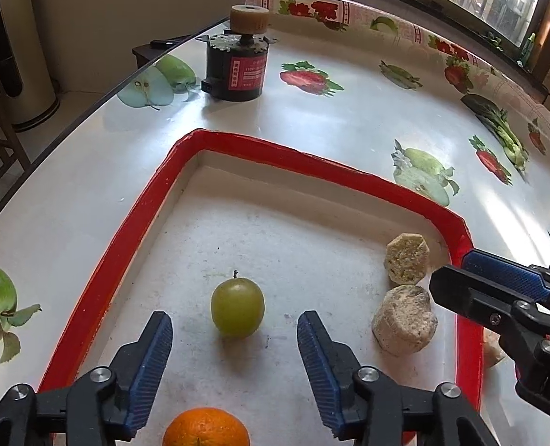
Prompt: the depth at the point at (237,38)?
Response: 23.6 cm

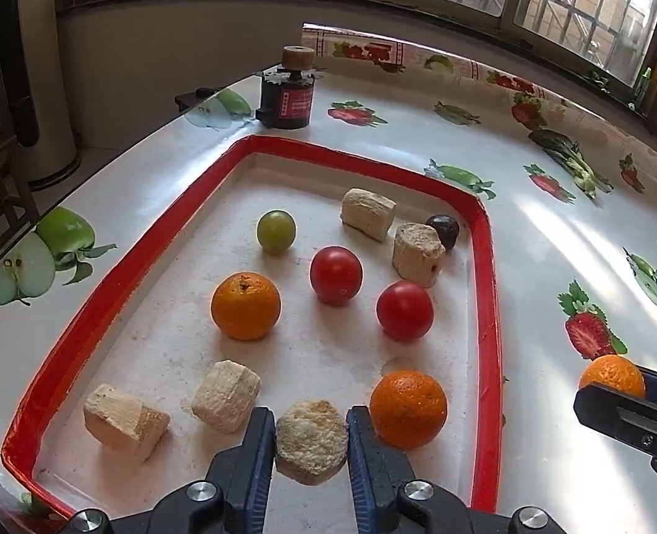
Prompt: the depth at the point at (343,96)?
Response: 51.5 cm

